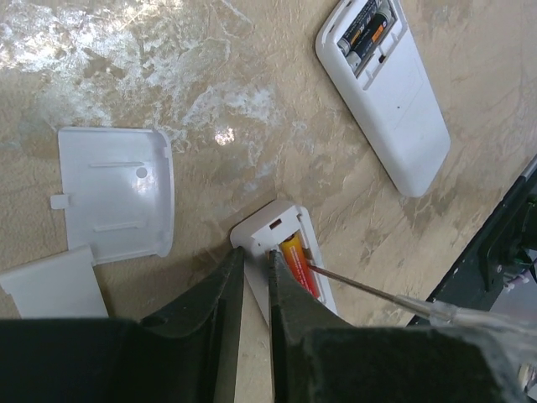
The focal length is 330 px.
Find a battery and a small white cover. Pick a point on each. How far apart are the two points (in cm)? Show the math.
Battery: at (349, 38), depth: about 15.6 cm
Small white cover: at (116, 199), depth: about 11.8 cm
Gap across the image: about 12.1 cm
Depth gap = 15.6 - 11.8 = 3.8 cm
Total distance = sqrt(gap across the image^2 + depth gap^2) = sqrt(12.1^2 + 3.8^2) = 12.7 cm
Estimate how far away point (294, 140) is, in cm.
16.6
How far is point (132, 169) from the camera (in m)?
0.119
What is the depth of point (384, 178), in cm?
22.1
